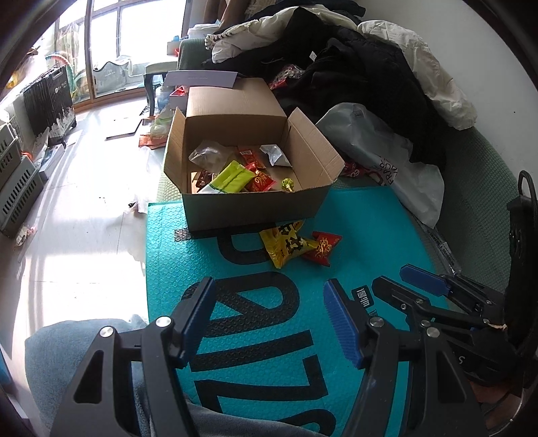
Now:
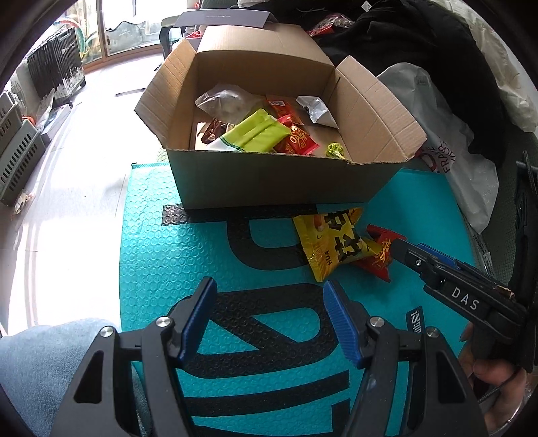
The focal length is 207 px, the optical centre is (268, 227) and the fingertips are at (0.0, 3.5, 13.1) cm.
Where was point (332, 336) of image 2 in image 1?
[292, 304]
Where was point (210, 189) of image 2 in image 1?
[206, 217]
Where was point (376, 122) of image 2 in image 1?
[314, 159]
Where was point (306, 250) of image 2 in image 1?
[268, 251]
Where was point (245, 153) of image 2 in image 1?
[226, 194]
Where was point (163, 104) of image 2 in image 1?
[176, 166]
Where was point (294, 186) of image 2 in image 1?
[256, 211]
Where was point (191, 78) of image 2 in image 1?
[184, 139]
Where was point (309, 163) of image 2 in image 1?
[268, 196]
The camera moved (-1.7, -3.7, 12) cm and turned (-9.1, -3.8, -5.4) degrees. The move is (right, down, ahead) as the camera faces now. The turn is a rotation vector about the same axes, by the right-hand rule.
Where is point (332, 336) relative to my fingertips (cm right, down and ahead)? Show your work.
In image 1: (292, 304)
Lens distortion: too large to triangulate
Depth ≈ 17.8 cm
Right of the camera ≈ 6.4 cm
Down from the camera ≈ 10.8 cm
Offset = (right, down, depth) - fingertips = (6.4, 10.8, 17.8) - (0.0, 3.5, 13.1) = (6.4, 7.3, 4.7) cm
Is that point where the fingertips would close? no
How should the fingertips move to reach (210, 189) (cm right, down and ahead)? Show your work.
In image 1: (206, 217)
Lens distortion: small
With the camera's turn undone = (206, 217) rotated by (9.1, 3.8, 5.4) degrees = (222, 179)
Parallax in x = 222 - 210 = 12 px
Pixels from centre = 222 - 268 = -46 px
Depth = (focal length · move right - pixels from centre · move ahead) / parallax = (207 · (-1.7) - (-46) · 12) / 12 = (-351.9 - (-552)) / 12 = 200.1 / 12 = 16.7 cm
Right of the camera ≈ -4.9 cm
Down from the camera ≈ -3.2 cm
Offset = (right, down, depth) - fingertips = (-4.9, -3.2, 16.7) - (0.0, 3.5, 13.1) = (-4.9, -6.7, 3.6) cm
Is that point where the fingertips would close? no
